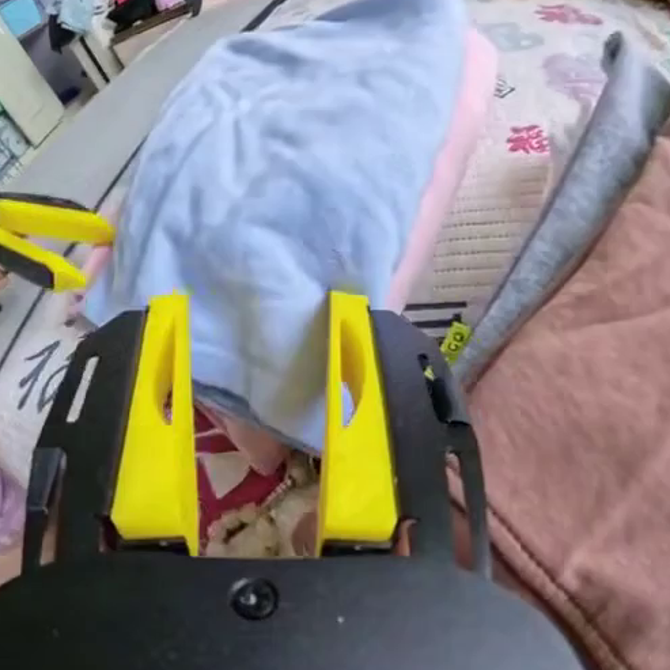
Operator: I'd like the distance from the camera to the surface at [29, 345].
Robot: 28.6 cm
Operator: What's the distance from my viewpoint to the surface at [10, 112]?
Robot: 155.4 cm
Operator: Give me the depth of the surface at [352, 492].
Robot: 6.9 cm
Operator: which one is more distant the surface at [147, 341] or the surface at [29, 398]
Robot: the surface at [29, 398]
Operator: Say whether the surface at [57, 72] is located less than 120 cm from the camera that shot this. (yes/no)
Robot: no
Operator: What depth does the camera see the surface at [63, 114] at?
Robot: 194.8 cm
